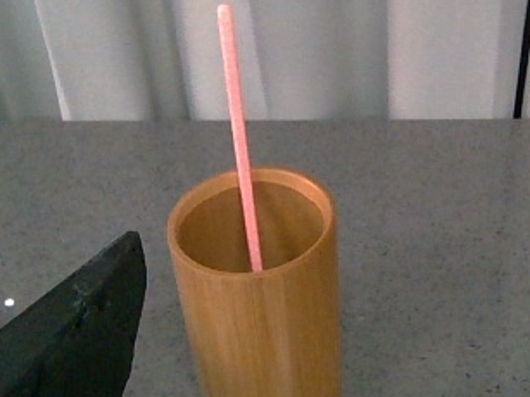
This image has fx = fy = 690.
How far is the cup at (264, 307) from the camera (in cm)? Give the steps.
Actual size ≈ 7.5 cm
Opposite edges: (183, 316), (338, 299)
Apparent size = √((338 − 183)² + (316 − 299)²) = 156 px
Distance from the camera = focal length × actual size ÷ apparent size = 690 × 7.5 ÷ 156 = 33.2 cm
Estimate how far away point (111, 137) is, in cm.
63.0
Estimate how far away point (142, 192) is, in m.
0.560
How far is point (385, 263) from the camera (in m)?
0.488
